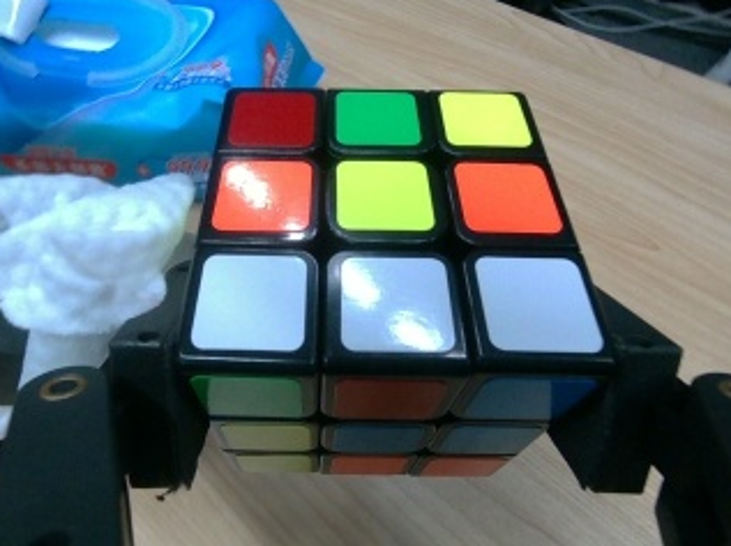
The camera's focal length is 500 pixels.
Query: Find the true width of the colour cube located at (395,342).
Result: 0.059 metres
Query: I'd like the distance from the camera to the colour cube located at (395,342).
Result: 0.069 metres
